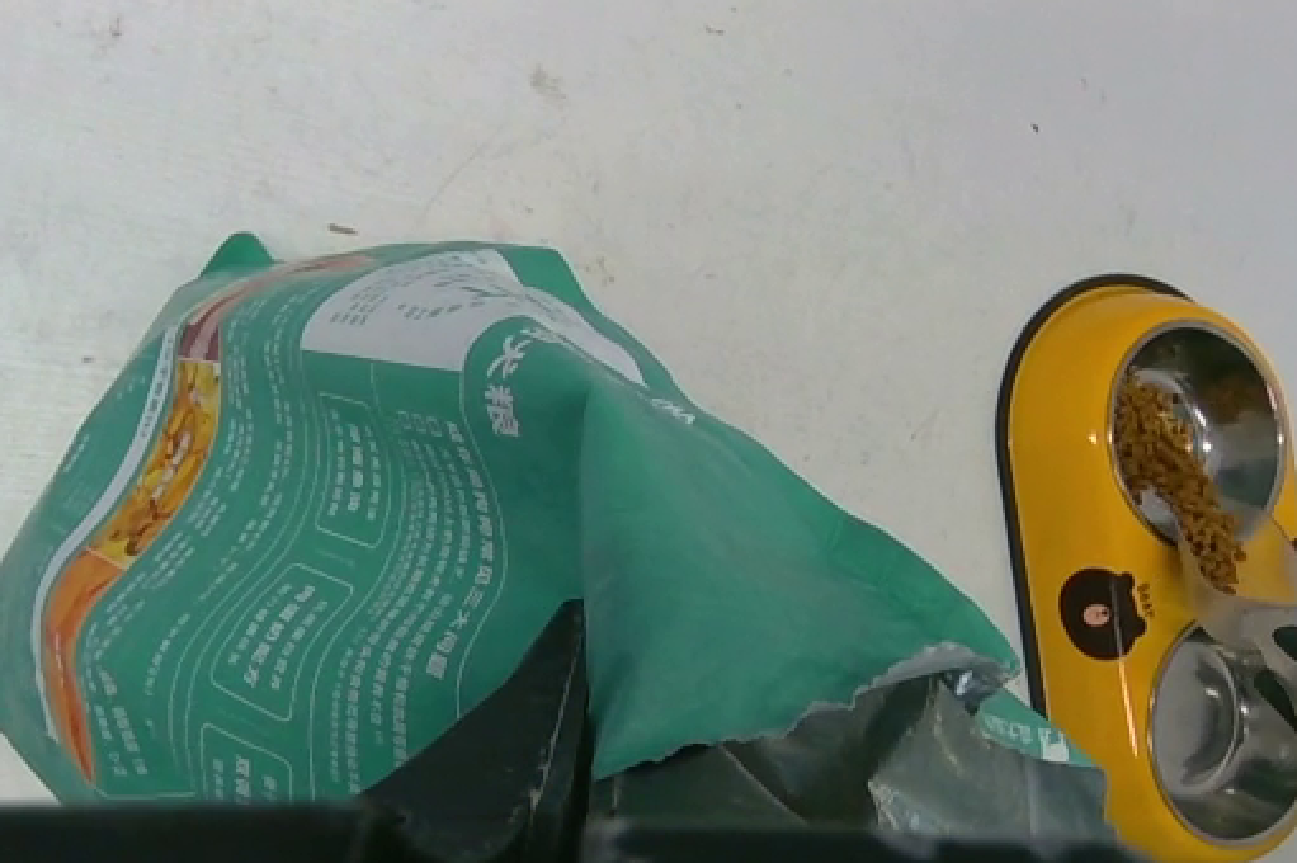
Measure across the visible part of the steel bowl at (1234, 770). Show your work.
Physical span ~ 11.8 cm
Opposite edges: (1165, 663), (1272, 830)
Span in the image = sqrt((1272 - 1165)**2 + (830 - 663)**2) = 198 px
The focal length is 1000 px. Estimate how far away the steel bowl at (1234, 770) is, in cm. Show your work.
Distance from the camera = focal length * physical span / span in the image = 1000 * 11.8 / 198 = 59.6 cm
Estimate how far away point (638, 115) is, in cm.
51.6
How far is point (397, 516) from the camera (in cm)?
17.2
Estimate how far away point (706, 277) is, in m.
0.524
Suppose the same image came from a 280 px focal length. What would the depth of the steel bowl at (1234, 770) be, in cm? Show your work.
Distance from the camera = focal length * physical span / span in the image = 280 * 11.8 / 198 = 16.7 cm
